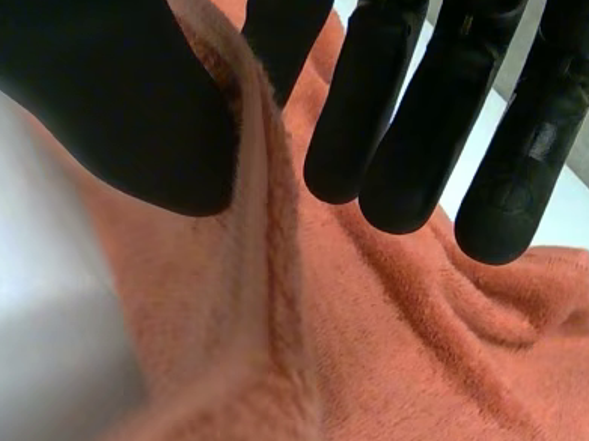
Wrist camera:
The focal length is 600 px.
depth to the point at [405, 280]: 29.9cm
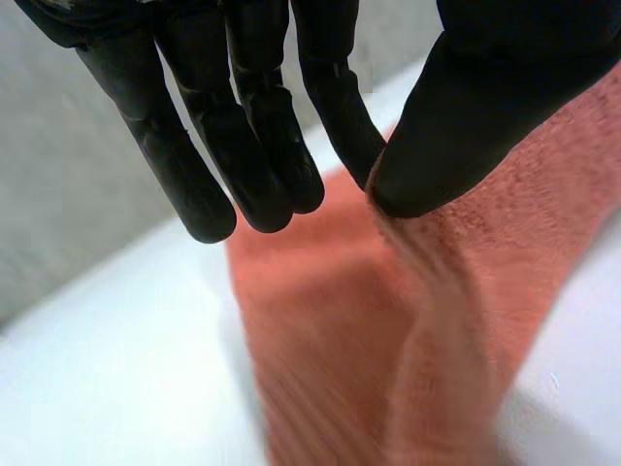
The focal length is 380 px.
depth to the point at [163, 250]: 55.0cm
